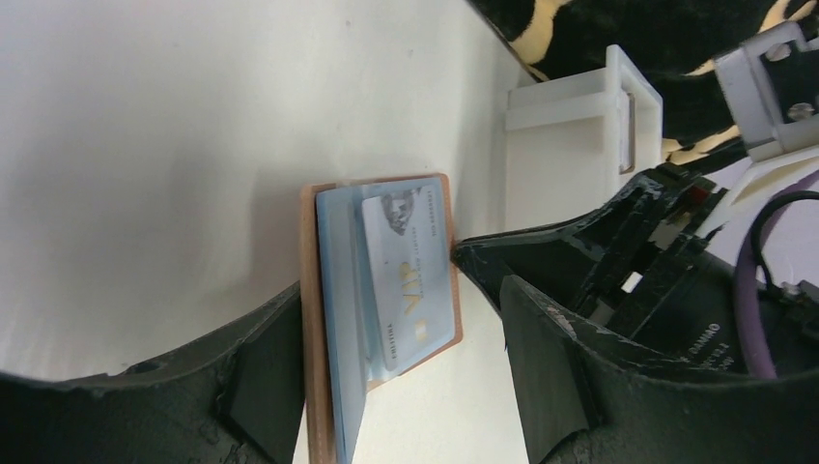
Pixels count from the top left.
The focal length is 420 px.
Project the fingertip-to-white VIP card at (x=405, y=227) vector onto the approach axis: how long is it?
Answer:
0.054 metres
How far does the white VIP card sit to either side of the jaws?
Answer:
Left 0.003 metres
